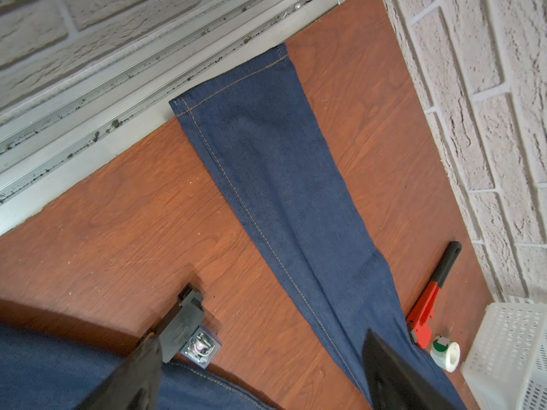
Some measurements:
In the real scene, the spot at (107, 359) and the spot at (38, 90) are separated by 24.1 cm, point to point.
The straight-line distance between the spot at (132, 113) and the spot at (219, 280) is 19.2 cm.
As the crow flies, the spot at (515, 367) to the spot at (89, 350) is 69.7 cm.
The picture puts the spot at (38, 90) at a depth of 20.8 cm.
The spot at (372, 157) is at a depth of 38.5 cm.
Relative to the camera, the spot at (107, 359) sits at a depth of 19.5 cm.
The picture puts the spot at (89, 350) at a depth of 19.0 cm.
